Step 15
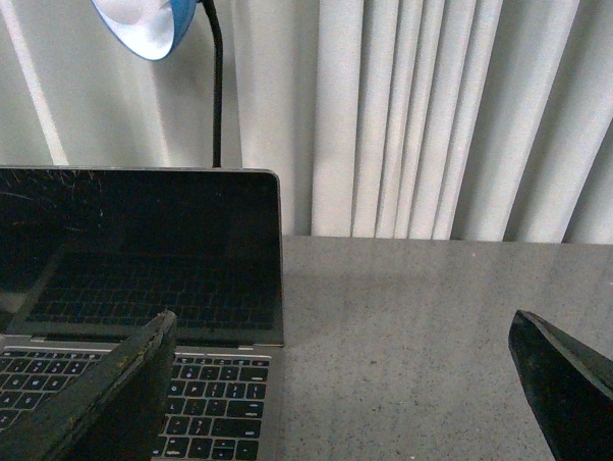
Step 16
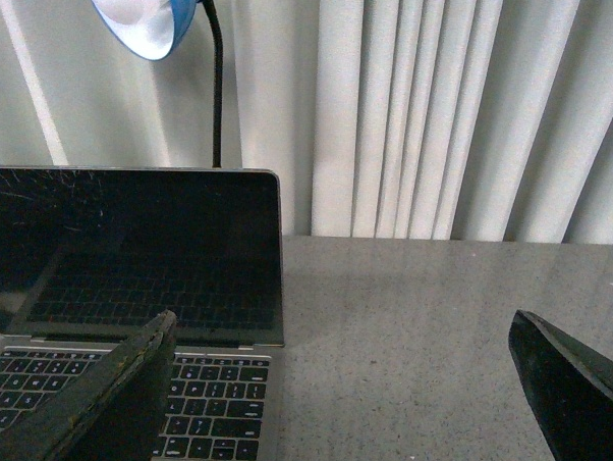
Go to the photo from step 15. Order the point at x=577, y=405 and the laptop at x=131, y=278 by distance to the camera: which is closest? It's the point at x=577, y=405.
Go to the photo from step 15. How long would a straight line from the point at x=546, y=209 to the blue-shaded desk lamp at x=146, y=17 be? Straight line: 58.0 centimeters.
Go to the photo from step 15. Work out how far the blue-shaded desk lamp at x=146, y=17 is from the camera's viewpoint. About 36.4 centimeters.
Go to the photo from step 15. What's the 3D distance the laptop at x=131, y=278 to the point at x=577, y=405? It's about 35.7 centimeters.
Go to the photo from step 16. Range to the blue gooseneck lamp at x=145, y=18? It's 36.6 centimeters away.
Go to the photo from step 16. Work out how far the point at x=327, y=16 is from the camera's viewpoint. 47.0 centimeters, roughly.
